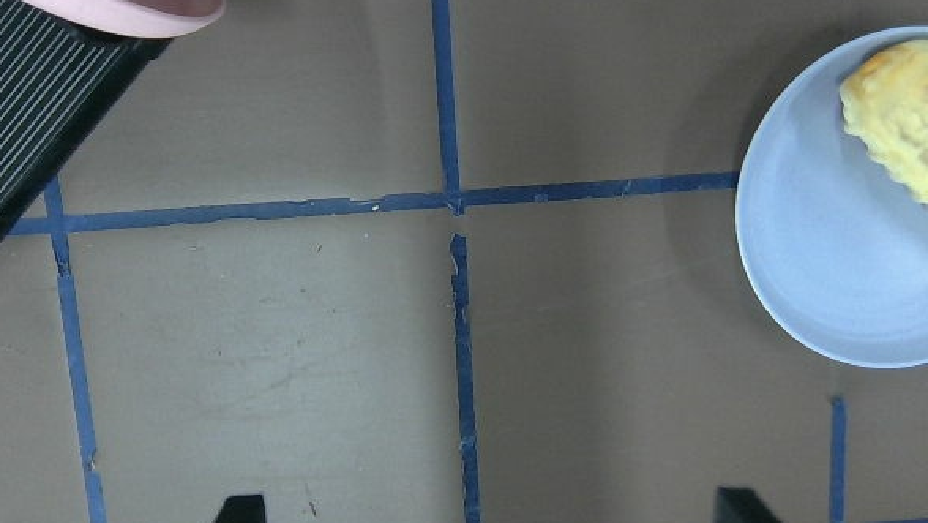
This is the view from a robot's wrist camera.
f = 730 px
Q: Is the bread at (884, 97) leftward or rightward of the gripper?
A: Right.
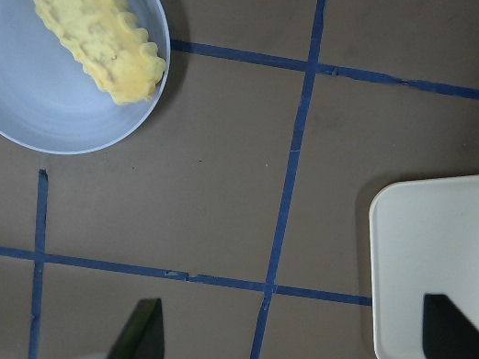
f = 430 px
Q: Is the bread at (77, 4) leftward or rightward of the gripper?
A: Left.
